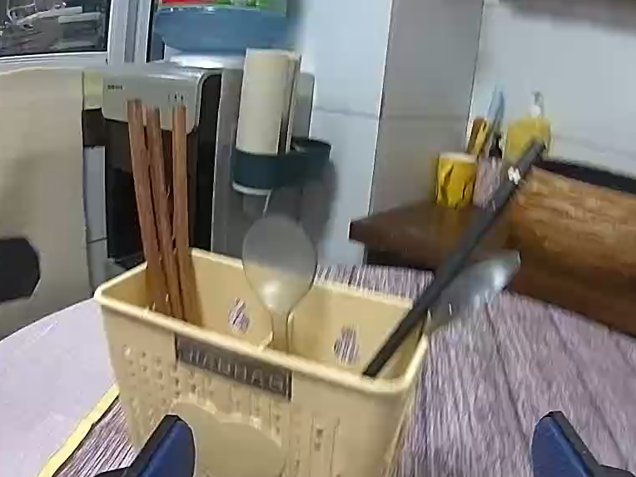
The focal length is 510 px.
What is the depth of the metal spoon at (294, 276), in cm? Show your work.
Physical size ≈ 2.9 cm
Edges: (254, 291), (317, 269)
Size in pixels = sqrt((317 - 254)^2 + (291 - 269)^2) = 67 px
Depth = focal length * physical size / size in pixels = 510 * 2.9 / 67 = 22.1 cm
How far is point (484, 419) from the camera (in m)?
0.398
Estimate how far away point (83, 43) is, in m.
0.861
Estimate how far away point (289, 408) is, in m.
0.184
